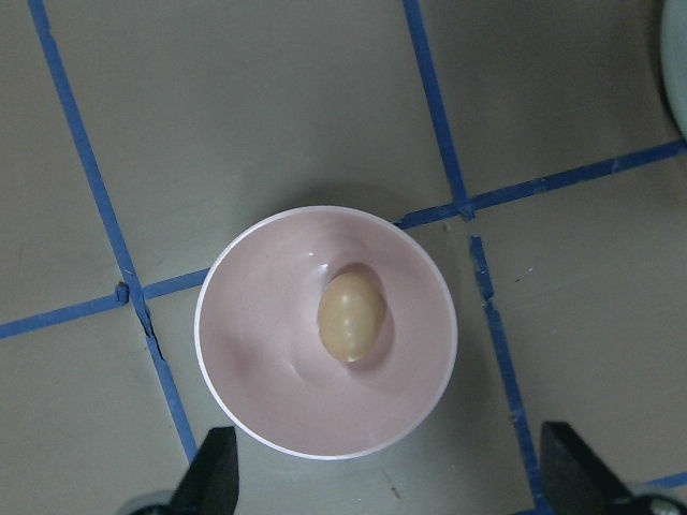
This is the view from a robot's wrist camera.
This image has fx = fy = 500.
The axial distance from the jaws to the egg is 6.0 inches.
The end effector points straight at the egg after shifting 0.4 inches to the left and 0.3 inches up.
